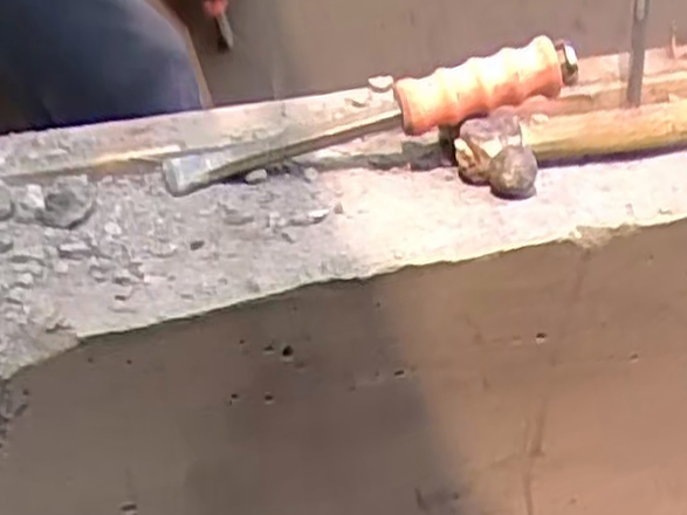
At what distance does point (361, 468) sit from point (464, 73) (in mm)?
217

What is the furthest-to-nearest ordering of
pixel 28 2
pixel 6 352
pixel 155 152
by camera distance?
1. pixel 28 2
2. pixel 155 152
3. pixel 6 352

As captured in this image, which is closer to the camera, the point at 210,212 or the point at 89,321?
the point at 89,321

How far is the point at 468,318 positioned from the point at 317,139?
0.130 metres

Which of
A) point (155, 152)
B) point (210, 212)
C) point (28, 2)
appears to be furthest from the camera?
point (28, 2)

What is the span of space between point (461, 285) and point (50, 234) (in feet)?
0.677

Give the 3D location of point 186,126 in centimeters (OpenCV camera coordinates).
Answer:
(-9.4, -7.8, 53.3)

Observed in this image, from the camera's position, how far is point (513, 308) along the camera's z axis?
44.1cm

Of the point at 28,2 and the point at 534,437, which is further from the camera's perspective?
the point at 28,2

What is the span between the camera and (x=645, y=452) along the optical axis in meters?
0.529

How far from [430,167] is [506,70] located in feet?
0.248

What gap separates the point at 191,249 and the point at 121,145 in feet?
0.386

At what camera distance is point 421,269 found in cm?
41.0

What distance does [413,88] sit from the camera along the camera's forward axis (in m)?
0.481

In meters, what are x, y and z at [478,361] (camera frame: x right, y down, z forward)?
(0.069, 0.053, 0.452)

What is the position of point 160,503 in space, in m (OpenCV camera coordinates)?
(-0.089, 0.120, 0.435)

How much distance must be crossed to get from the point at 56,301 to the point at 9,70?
21.12 inches

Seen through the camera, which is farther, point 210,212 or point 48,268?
point 210,212

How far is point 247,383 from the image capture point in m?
0.415

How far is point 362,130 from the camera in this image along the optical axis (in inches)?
19.31

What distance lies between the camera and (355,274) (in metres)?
0.407

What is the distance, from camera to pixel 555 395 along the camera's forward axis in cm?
48.1

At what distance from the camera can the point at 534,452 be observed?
0.499m
